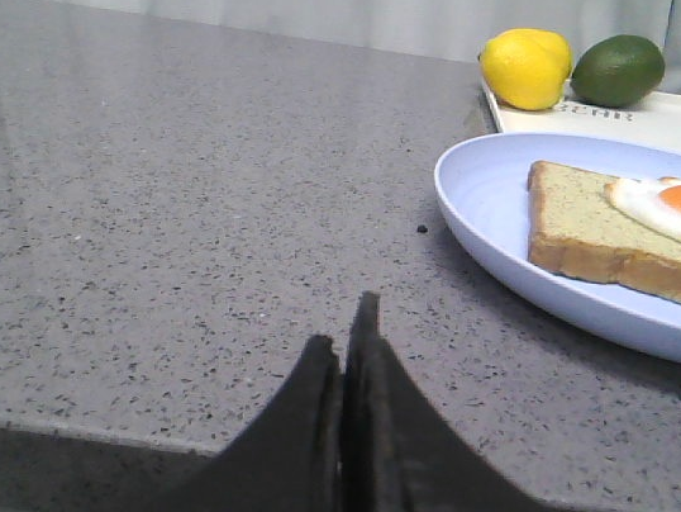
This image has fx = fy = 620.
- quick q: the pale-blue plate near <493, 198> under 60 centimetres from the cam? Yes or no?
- Yes
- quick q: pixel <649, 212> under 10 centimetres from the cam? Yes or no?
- No
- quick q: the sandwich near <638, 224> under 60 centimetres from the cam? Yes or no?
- Yes
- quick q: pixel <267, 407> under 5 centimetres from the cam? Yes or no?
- No
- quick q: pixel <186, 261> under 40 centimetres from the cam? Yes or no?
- Yes
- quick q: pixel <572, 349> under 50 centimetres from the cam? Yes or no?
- Yes
